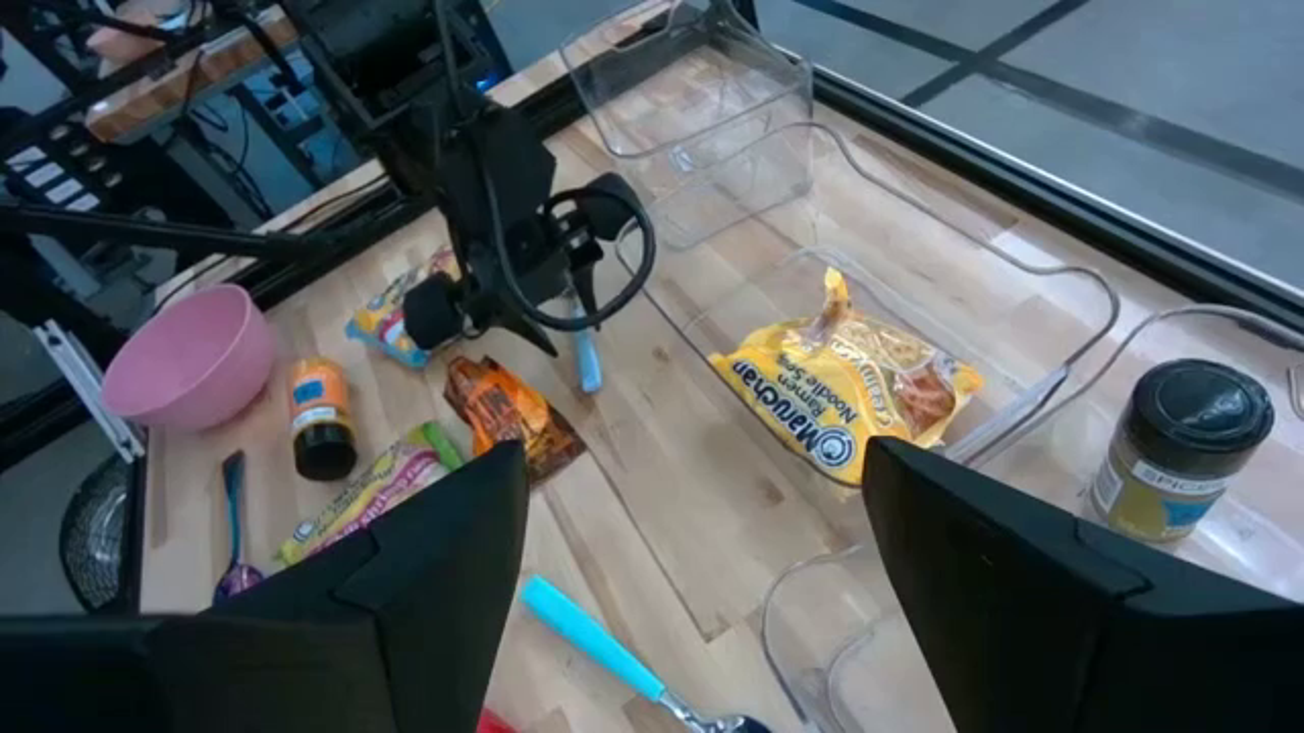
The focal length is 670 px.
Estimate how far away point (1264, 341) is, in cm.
37.5
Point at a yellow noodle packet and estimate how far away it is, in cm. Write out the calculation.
Pixel: (844, 379)
Edge pixels: (772, 324), (929, 444)
Size in pixels = √((929 − 772)² + (444 − 324)²) = 198 px
True size ≈ 11.8 cm
Depth = focal length × true size ÷ size in pixels = 670 × 11.8 ÷ 198 = 39.9 cm
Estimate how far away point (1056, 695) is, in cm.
7.0
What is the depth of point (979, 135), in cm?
178.7
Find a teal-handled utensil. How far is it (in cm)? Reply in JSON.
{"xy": [545, 599], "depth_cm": 40.1}
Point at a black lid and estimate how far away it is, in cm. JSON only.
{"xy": [1203, 406], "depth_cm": 25.9}
